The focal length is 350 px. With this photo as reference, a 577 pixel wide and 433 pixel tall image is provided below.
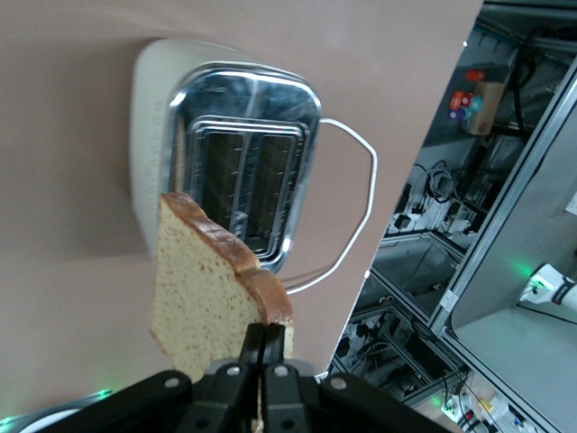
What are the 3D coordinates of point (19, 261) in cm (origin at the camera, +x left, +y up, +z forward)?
(34.6, -5.5, 44.0)

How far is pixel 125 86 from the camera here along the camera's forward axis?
0.403 m

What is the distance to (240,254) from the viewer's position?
170 mm

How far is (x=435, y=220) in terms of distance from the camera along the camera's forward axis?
213.1cm

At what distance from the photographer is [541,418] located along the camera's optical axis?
1134 millimetres

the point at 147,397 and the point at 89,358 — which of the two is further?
the point at 89,358

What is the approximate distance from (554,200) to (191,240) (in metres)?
1.500

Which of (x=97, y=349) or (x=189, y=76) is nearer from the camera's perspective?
(x=189, y=76)

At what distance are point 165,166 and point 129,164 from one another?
0.184 metres

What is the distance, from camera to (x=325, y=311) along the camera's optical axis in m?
0.862

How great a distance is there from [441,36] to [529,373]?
133.0 cm

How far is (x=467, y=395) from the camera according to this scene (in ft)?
6.493

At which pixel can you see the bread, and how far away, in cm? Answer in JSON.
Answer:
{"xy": [206, 286], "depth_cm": 18.1}

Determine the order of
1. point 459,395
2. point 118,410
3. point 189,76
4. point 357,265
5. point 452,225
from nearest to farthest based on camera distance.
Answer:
1. point 118,410
2. point 189,76
3. point 357,265
4. point 459,395
5. point 452,225

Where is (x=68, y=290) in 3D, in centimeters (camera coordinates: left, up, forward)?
(31.7, -10.3, 49.4)

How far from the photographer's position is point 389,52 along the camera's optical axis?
0.566m

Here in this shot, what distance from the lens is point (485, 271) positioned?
1.288 m

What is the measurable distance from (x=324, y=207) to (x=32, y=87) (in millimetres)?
471
